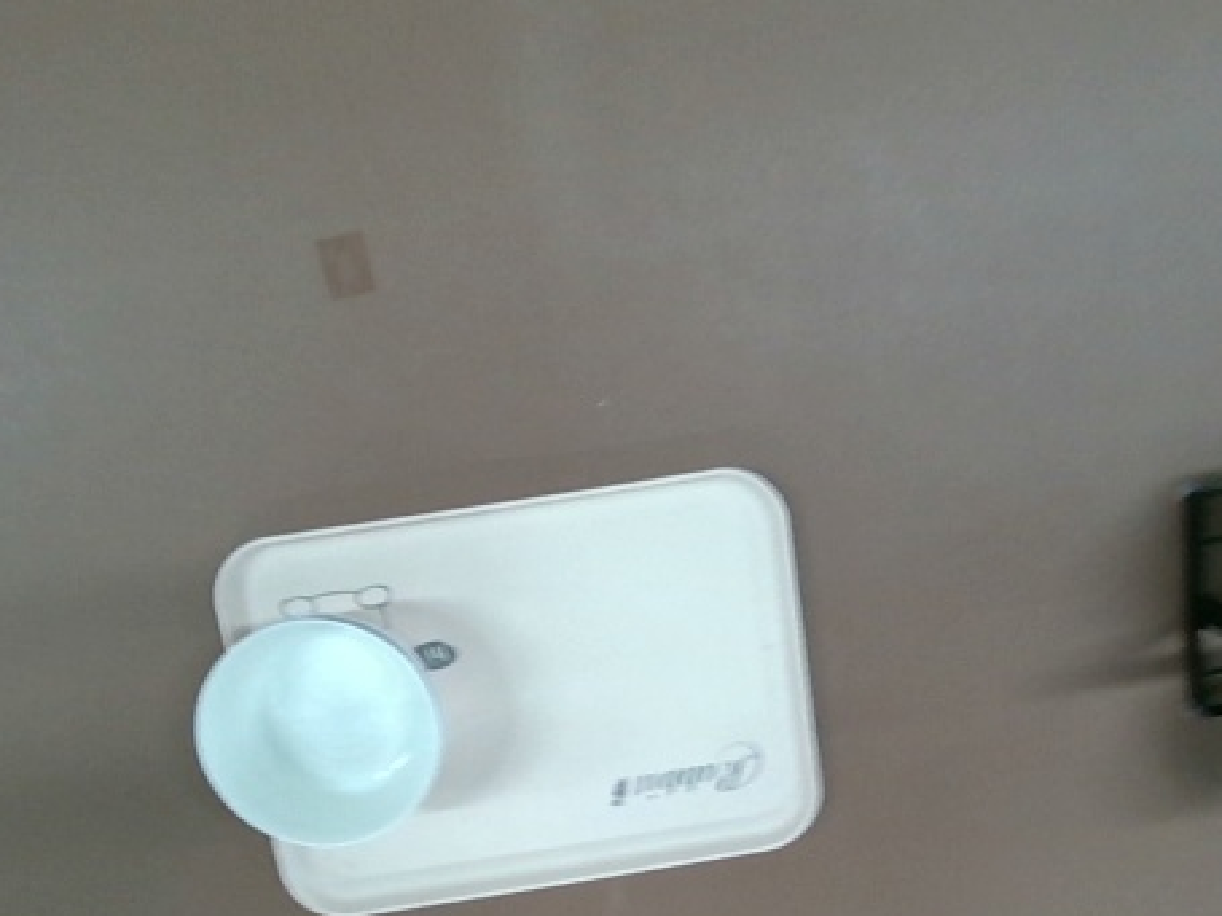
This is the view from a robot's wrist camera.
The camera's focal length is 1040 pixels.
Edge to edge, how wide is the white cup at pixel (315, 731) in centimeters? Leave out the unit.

12.0

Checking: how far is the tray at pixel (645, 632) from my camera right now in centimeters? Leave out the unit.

57.2

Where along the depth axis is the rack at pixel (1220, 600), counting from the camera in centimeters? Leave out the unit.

55.8

